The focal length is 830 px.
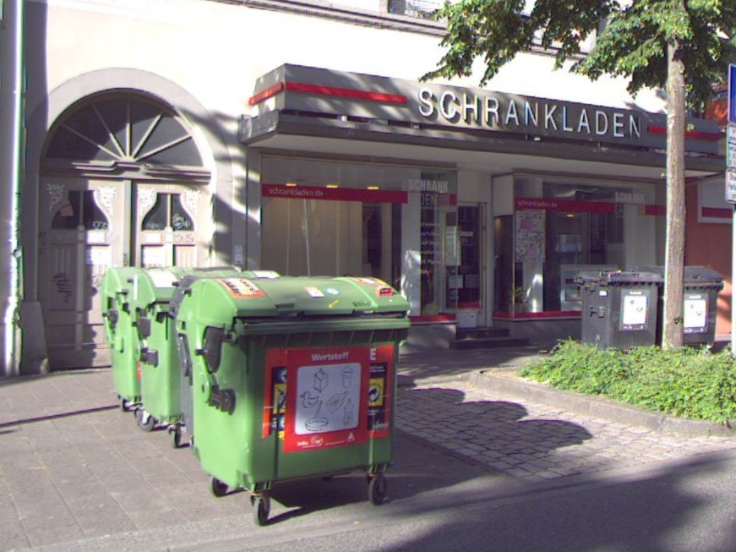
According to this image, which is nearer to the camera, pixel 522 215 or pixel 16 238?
pixel 16 238

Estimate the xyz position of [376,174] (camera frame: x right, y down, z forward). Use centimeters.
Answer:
(15, -168, 1425)

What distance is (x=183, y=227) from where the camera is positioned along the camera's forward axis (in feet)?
41.0

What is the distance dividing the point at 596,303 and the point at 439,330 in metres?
3.04

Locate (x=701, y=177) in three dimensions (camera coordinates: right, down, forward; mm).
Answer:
(7015, -1993, 17104)

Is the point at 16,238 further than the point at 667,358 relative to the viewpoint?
Yes

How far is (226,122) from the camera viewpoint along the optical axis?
12493 mm

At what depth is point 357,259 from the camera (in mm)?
16367

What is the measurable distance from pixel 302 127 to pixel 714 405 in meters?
6.36

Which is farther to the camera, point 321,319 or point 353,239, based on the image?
point 353,239

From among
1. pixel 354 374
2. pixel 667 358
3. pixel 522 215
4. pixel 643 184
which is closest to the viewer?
pixel 354 374

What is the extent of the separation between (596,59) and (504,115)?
2.12 m

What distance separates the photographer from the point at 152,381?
275 inches

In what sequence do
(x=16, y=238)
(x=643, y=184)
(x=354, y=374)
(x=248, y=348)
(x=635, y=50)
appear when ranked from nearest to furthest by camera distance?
1. (x=248, y=348)
2. (x=354, y=374)
3. (x=635, y=50)
4. (x=16, y=238)
5. (x=643, y=184)

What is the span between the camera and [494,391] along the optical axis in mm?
9825

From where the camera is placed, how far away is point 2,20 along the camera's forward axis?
1105 cm

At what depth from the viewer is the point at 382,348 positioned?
215 inches

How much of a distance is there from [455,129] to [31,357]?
6691 mm

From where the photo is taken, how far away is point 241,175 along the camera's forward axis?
12594 millimetres

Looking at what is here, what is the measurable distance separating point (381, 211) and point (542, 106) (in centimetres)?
393

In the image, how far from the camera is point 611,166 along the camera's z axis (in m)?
15.6

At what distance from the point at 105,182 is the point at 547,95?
710 cm

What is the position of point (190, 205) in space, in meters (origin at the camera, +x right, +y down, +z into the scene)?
(-2.64, -1.01, 12.53)
